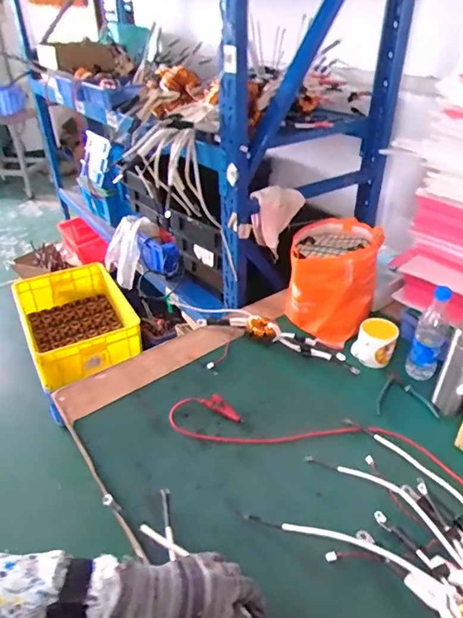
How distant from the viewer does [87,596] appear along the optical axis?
369 mm

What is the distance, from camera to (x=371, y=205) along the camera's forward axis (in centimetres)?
143.7

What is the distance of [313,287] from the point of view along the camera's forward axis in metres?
1.03

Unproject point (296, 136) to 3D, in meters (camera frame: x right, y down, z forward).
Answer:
(0.181, -0.484, 1.218)

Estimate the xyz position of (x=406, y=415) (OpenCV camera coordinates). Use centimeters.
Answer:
(36.3, 22.1, 90.1)

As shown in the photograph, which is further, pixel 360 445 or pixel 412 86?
pixel 412 86

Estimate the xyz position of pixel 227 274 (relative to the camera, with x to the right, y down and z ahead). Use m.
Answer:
(-0.011, -0.098, 1.239)

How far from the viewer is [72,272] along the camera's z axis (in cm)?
201.8

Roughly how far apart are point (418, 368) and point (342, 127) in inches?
28.86

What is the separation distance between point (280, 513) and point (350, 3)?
53.10 inches

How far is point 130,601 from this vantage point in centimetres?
38.2

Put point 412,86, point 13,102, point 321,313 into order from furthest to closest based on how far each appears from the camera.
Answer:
1. point 13,102
2. point 412,86
3. point 321,313

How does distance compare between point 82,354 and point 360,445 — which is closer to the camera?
point 360,445

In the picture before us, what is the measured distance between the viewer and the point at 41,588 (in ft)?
1.19

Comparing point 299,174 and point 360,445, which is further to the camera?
point 299,174

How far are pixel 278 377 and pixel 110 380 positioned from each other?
1.260ft

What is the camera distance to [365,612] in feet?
2.08

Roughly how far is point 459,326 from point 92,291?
1687mm

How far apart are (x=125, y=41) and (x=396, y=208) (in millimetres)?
1136

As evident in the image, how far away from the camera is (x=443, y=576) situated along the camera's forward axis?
0.60m

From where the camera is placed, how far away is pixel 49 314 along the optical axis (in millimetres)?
1984

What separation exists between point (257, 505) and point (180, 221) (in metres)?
1.01

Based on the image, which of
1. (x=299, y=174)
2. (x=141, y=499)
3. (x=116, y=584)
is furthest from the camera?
(x=299, y=174)
